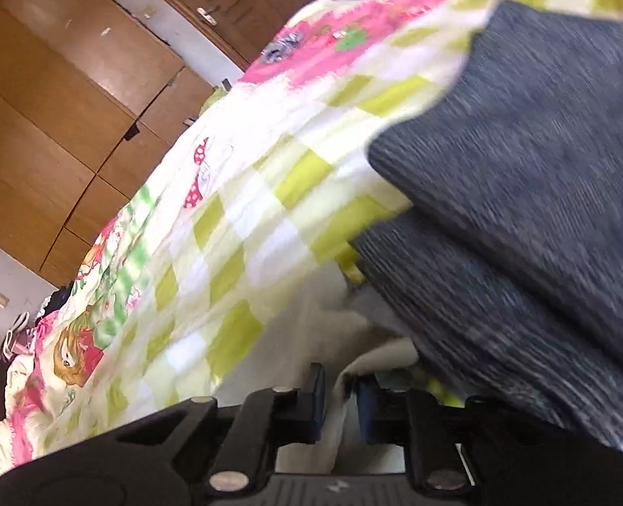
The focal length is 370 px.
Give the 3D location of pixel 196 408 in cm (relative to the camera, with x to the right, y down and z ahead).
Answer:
(-2.7, 3.5, 7.6)

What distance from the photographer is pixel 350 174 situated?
0.27 m

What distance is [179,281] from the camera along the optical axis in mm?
420

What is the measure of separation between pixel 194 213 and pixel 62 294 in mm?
1529

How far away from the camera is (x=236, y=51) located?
2.36 meters

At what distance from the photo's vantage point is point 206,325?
29.5 cm

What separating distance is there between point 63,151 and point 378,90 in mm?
2165

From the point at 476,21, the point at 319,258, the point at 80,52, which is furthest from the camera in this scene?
the point at 80,52

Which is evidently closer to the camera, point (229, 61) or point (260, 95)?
point (260, 95)

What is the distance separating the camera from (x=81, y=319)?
27.76 inches

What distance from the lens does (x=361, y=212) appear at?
0.765 ft

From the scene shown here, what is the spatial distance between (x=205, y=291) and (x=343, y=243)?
0.19m

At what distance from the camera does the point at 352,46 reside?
0.53m

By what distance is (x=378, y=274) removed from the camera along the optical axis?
0.14 m

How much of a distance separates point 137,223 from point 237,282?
69.7cm

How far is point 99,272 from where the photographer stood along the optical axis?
929 mm

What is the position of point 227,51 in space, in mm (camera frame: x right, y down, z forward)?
(-622, -1458, 2335)

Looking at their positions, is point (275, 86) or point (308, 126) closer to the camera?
point (308, 126)

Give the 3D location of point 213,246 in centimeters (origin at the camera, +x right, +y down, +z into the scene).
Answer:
(-10.4, -0.8, 38.3)

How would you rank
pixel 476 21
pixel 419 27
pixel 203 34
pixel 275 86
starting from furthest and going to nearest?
pixel 203 34, pixel 275 86, pixel 419 27, pixel 476 21

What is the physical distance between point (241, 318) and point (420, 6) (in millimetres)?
528

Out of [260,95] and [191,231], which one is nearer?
[191,231]

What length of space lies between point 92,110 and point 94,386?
74.00 inches
